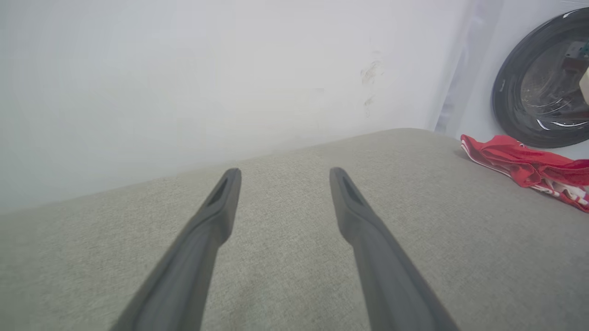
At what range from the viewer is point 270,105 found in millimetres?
580

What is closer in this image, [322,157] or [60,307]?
[60,307]

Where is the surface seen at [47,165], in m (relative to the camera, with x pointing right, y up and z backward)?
(-0.453, -0.013, -0.387)

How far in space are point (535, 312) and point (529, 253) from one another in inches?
2.87

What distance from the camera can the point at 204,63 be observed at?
0.460 metres

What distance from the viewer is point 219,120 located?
1.724ft

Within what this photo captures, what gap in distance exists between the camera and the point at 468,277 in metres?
0.189

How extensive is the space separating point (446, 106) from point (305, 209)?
3.556ft

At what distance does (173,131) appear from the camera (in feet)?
1.580

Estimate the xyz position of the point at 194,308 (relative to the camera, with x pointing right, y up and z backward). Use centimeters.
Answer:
(-2.9, -4.3, -6.3)

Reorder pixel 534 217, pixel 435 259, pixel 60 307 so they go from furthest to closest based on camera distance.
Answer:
pixel 534 217
pixel 435 259
pixel 60 307

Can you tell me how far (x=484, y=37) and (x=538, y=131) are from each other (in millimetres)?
428

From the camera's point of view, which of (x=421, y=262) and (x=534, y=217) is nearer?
(x=421, y=262)

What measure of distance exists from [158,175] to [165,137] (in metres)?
0.090

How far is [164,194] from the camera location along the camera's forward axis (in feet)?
0.933

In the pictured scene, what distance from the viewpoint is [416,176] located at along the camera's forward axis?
0.336 m

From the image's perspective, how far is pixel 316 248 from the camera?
210mm

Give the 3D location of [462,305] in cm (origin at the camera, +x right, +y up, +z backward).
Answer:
(13.2, -11.5, -16.9)

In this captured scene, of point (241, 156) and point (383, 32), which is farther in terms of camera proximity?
point (383, 32)

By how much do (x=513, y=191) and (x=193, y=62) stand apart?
595 mm

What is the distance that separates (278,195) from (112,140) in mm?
374

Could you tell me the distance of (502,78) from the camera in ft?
2.799

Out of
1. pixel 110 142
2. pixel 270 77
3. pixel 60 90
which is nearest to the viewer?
pixel 60 90
